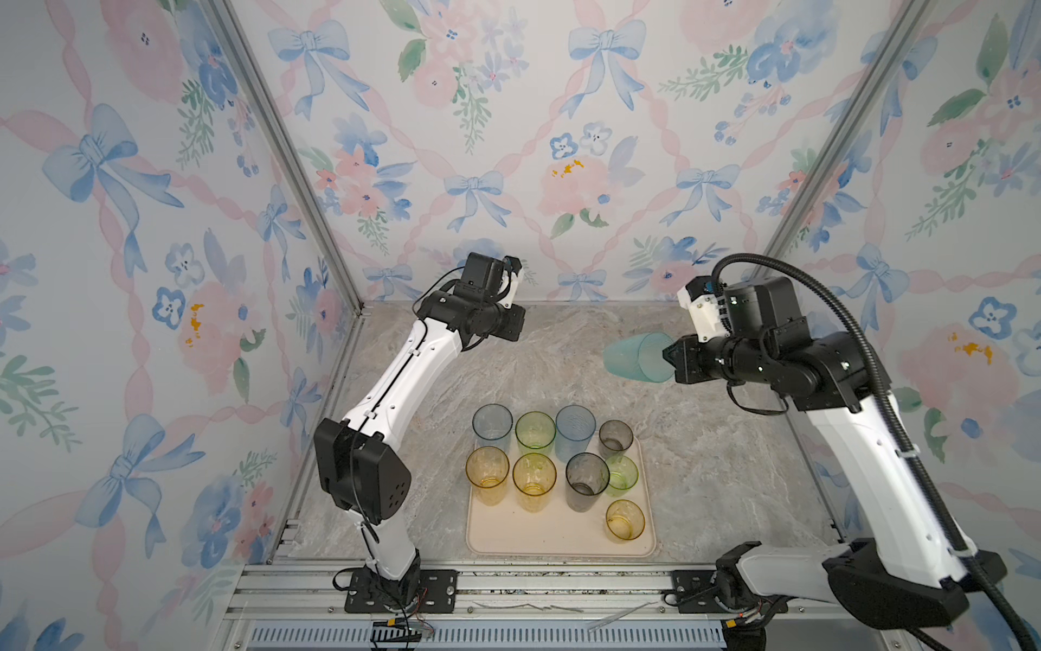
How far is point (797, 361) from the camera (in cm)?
42.0
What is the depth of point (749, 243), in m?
1.123
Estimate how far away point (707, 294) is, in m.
0.565
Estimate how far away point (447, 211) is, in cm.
105.0
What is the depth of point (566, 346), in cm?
114.8
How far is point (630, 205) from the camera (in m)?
1.041
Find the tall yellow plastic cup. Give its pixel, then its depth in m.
(528, 474), 0.823 m
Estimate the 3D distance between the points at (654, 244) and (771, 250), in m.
0.317
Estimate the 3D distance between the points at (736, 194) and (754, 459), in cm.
64.7
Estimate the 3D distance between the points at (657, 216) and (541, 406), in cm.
58.2
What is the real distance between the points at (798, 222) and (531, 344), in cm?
75.8
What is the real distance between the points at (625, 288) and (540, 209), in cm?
38.3
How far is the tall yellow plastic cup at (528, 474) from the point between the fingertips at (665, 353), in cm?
36.9
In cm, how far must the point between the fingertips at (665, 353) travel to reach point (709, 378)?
10.4
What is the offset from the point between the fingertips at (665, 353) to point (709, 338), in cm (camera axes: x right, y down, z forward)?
2.8, -2.3, -9.9
